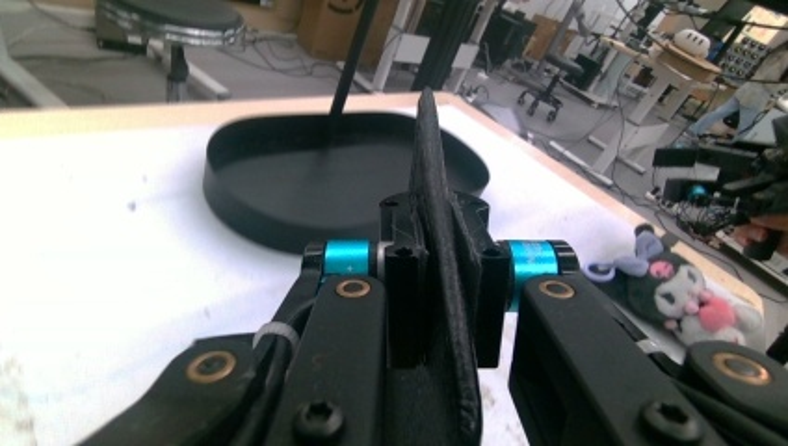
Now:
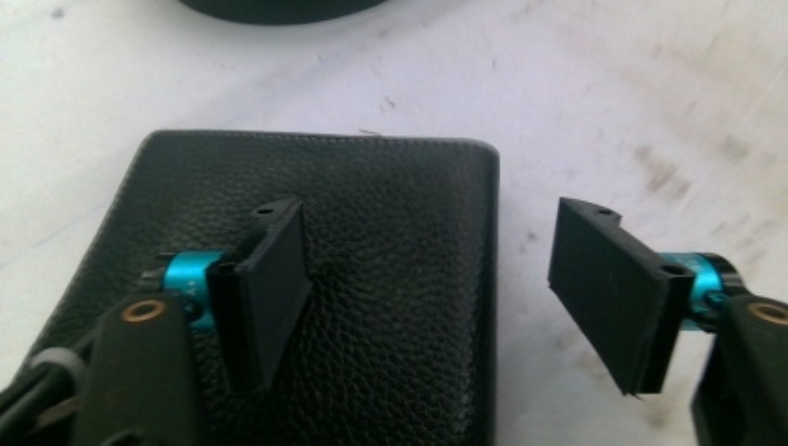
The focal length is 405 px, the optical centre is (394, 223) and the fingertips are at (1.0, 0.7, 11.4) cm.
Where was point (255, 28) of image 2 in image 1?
[267, 250]
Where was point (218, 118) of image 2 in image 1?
[240, 310]
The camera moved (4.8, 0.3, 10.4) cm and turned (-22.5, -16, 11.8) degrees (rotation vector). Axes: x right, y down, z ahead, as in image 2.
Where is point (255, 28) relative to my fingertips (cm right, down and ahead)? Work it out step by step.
In image 1: (267, 250)
Lens distortion: small
With the camera's turn undone = (267, 250) rotated by (22.5, 16, -11.8) degrees = (373, 103)
Disparity in x = 373 - 255 = 118 px
Pixels from centre = 373 - 394 = -21 px
Depth = (focal length * move right - pixels from centre * move ahead) / disparity = (405 * 4.8 - (-21) * 10.4) / 118 = (1944 - (-218.4)) / 118 = 2162.4 / 118 = 18.3 cm
Right of the camera = (x - centre x) * depth / focal length = (255 - 394) * 18.3 / 405 = -6.3 cm
Down from the camera = (y - centre y) * depth / focal length = (28 - 223) * 18.3 / 405 = -8.8 cm
Offset = (right, down, depth) - fingertips = (-6.3, -8.8, 18.3) - (1.0, 0.7, 11.4) = (-7.3, -9.5, 6.9) cm
Between the fingers? no
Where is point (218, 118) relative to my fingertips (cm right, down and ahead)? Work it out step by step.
In image 1: (240, 310)
Lens distortion: small
With the camera's turn undone = (240, 310) rotated by (22.5, 16, -11.8) degrees = (365, 165)
Disparity in x = 365 - 218 = 147 px
Pixels from centre = 365 - 394 = -29 px
Depth = (focal length * move right - pixels from centre * move ahead) / disparity = (405 * 4.8 - (-29) * 10.4) / 147 = (1944 - (-301.6)) / 147 = 2245.6 / 147 = 15.3 cm
Right of the camera = (x - centre x) * depth / focal length = (218 - 394) * 15.3 / 405 = -6.6 cm
Down from the camera = (y - centre y) * depth / focal length = (118 - 223) * 15.3 / 405 = -4.0 cm
Offset = (right, down, depth) - fingertips = (-6.6, -4.0, 15.3) - (1.0, 0.7, 11.4) = (-7.6, -4.7, 3.9) cm
Between the fingers? no
